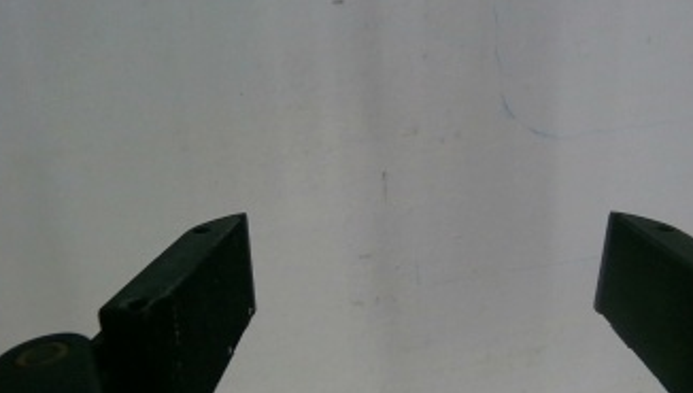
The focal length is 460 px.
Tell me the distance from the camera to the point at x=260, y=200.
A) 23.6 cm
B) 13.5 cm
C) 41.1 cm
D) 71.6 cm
A)
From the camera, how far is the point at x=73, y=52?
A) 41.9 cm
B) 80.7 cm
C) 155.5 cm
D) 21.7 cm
D)
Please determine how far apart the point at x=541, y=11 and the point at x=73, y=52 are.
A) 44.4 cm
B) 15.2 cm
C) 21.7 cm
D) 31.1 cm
C)
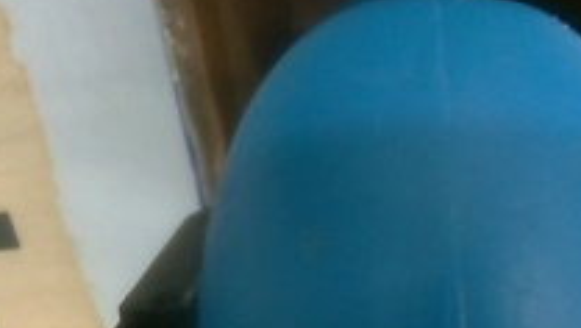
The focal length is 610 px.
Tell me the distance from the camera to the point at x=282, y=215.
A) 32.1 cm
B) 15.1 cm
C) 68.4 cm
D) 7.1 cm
D)
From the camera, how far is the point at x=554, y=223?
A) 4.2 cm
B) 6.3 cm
B)
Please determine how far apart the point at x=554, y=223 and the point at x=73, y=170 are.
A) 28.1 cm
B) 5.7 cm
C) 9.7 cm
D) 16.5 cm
A)
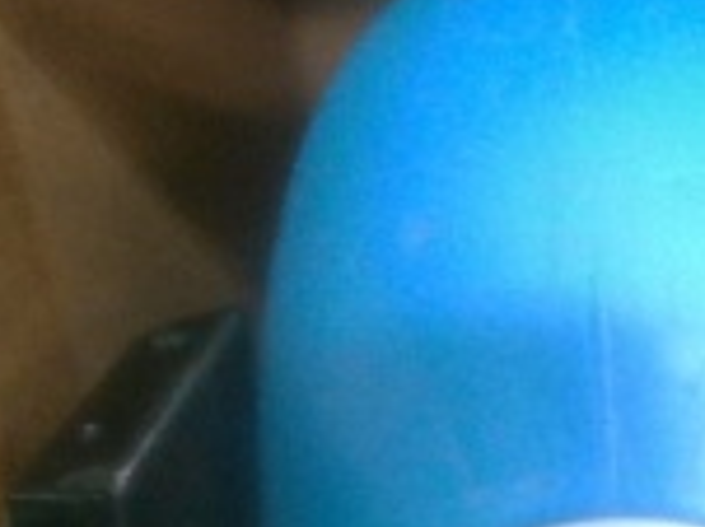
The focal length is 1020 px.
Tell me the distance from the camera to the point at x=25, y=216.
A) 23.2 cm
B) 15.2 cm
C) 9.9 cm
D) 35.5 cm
C)
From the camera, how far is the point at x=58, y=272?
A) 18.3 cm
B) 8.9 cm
B)
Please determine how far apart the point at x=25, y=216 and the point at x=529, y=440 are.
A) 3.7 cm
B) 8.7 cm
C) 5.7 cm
C)
